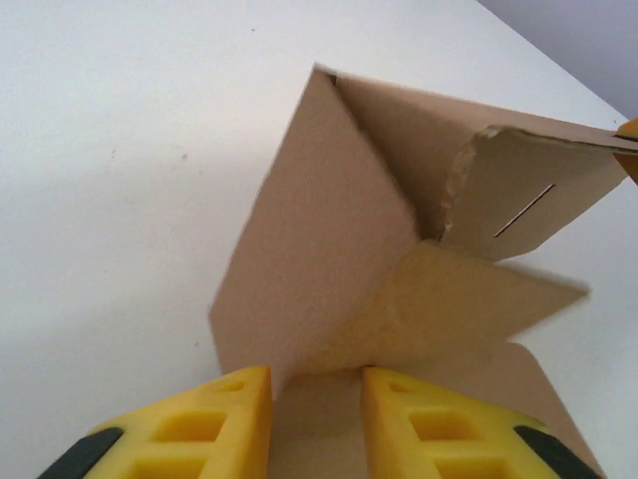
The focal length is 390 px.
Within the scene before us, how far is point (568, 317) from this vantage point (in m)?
0.26

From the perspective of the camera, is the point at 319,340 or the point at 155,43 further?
the point at 155,43

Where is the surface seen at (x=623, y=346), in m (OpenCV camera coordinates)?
(0.203, 0.070, 0.255)

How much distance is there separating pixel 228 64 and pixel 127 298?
0.20 m

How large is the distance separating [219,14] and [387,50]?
164mm

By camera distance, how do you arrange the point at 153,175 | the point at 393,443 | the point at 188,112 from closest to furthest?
the point at 393,443
the point at 153,175
the point at 188,112

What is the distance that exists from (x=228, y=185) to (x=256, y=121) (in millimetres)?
64

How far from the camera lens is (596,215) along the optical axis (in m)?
0.33

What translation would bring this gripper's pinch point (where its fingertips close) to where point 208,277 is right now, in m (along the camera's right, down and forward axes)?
(-0.055, -0.015, 0.101)

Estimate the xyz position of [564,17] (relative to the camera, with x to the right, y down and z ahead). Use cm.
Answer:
(34.0, -30.2, 52.7)

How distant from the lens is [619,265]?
0.30m

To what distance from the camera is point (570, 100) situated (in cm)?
46.1

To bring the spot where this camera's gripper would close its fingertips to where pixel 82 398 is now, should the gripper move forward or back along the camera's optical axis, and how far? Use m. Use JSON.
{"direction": "forward", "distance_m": 0.057}

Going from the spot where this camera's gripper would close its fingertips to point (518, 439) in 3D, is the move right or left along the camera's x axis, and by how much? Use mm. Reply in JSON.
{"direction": "right", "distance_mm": 30}

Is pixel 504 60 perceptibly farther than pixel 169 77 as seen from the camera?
Yes

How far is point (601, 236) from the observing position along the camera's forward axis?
32.0cm

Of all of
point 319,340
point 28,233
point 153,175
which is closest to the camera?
point 319,340

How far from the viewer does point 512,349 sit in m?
0.22

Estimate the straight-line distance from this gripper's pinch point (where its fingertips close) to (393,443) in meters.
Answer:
0.03

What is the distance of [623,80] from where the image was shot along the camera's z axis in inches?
19.82

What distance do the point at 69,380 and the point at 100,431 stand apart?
0.362 feet

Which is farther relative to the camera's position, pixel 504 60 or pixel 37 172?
pixel 504 60

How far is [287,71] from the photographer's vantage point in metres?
0.32

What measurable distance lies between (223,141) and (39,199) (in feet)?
0.35

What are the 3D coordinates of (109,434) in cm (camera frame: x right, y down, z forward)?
(-3.3, 3.1, 6.2)

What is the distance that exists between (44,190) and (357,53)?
0.29 meters

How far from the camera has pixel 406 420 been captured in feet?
0.22
